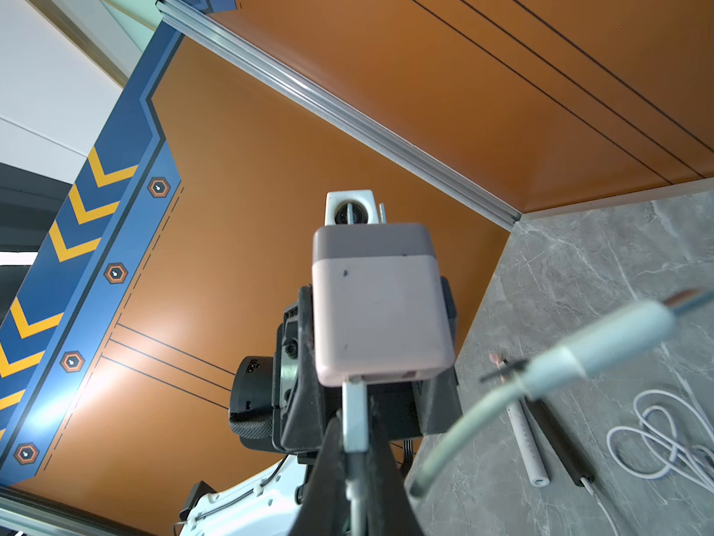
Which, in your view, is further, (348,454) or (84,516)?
(84,516)

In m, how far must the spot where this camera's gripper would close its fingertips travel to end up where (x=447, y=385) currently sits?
0.06

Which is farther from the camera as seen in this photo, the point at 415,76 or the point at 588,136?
the point at 415,76

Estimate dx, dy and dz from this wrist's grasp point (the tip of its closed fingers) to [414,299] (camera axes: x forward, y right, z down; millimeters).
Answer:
(-10, 16, -40)

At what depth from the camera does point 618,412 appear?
0.39 meters

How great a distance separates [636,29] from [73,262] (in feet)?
3.25

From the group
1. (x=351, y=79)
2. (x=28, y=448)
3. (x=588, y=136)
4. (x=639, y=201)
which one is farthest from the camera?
(x=28, y=448)

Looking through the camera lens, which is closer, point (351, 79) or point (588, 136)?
point (588, 136)

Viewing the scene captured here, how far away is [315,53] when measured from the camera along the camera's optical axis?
583mm

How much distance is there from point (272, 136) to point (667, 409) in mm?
791

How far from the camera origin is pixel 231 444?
0.71m

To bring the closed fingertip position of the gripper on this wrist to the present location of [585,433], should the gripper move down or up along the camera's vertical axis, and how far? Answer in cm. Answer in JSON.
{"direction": "down", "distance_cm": 15.8}

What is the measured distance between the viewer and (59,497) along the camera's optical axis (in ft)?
2.16

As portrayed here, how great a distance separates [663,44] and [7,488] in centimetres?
128.2

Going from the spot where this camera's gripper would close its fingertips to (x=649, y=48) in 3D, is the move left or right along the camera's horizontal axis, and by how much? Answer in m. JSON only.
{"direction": "right", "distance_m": 0.308}

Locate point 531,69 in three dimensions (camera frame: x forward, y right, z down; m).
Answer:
(0.398, 0.233, -0.248)

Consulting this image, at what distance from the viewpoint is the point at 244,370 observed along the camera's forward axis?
245 millimetres

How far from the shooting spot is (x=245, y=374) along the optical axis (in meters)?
0.24

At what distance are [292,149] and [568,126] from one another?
544 millimetres

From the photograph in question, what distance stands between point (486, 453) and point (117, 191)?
901 millimetres

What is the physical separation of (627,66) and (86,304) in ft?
3.27

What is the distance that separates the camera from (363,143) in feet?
2.41

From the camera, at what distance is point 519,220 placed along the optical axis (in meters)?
0.78

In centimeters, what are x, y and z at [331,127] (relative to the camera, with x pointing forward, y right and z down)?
(72.2, -6.3, -31.9)

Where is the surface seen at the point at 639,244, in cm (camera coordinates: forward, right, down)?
(44.6, 42.0, -3.2)

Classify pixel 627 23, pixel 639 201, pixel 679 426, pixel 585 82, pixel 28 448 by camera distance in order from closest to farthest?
pixel 627 23 < pixel 679 426 < pixel 585 82 < pixel 639 201 < pixel 28 448

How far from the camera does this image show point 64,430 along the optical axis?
2.154 ft
